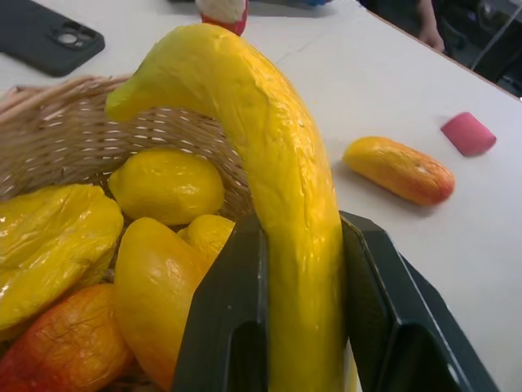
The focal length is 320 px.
[request] Does the small pink block at [467, 134] have a width larger than 2 cm? True or false?
[reply] true
[request] If you measured the small pink block at [467, 134] with a tape, what would you get along its longest side, in cm?
[reply] 6.2
[request] how far away is the small pink block at [467, 134] from the black phone at [49, 39]
Report lengths in cm.
[reply] 52.9
